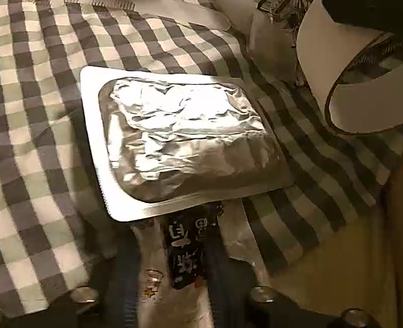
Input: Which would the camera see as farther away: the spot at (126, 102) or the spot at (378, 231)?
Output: The spot at (378, 231).
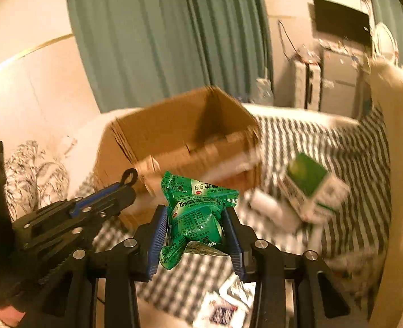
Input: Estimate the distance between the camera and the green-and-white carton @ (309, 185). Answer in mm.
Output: About 222 millimetres.
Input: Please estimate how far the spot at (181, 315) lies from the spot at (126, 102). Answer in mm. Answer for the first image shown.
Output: About 79 millimetres.
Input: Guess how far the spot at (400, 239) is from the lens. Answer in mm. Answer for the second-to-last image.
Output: About 131 millimetres.
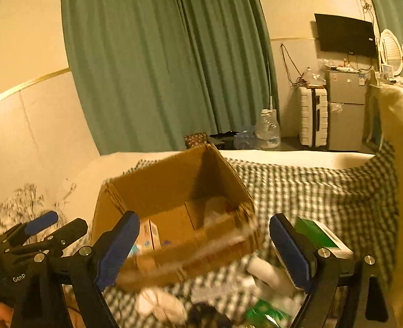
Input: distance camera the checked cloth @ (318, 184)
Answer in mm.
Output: About 381 millimetres.
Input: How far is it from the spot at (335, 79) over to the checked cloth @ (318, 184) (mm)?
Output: About 1484 millimetres.
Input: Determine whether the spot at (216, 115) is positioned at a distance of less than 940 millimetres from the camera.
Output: No.
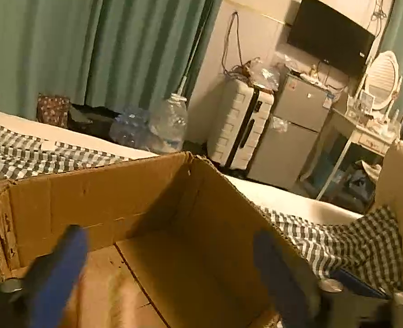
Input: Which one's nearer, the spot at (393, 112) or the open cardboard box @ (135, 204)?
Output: The open cardboard box @ (135, 204).
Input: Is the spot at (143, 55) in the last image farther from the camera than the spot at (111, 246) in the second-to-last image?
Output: Yes.
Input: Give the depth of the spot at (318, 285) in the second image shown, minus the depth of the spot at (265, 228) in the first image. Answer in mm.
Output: -79 millimetres.
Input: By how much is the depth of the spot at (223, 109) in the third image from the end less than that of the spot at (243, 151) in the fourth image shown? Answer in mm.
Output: 1463 millimetres.
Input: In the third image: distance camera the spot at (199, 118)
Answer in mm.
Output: About 2097 millimetres.
